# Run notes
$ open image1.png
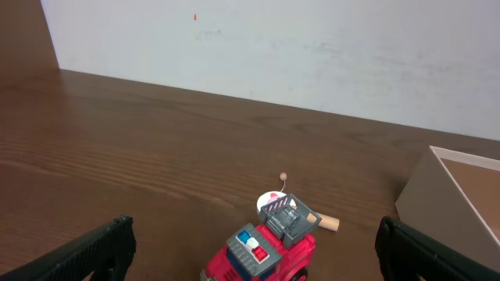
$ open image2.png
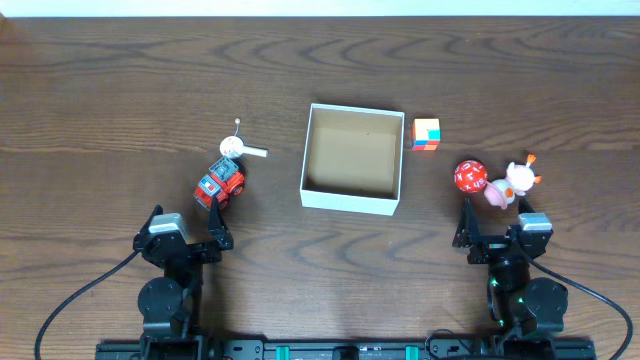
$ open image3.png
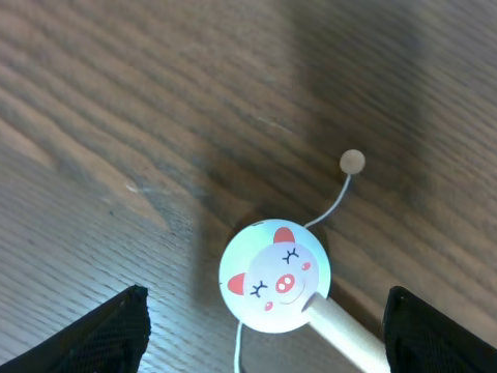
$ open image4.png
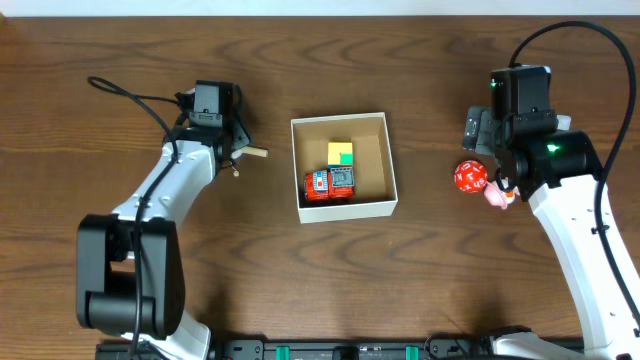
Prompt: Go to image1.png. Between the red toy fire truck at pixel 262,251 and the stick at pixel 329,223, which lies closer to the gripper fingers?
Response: The red toy fire truck

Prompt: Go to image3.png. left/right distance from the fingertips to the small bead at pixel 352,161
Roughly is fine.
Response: Right: 5 centimetres

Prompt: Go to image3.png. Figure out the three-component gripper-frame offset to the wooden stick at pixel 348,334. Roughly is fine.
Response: Right: 4 centimetres / down: 5 centimetres / forward: 4 centimetres

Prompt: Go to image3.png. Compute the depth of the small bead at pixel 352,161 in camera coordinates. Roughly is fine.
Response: 17 centimetres

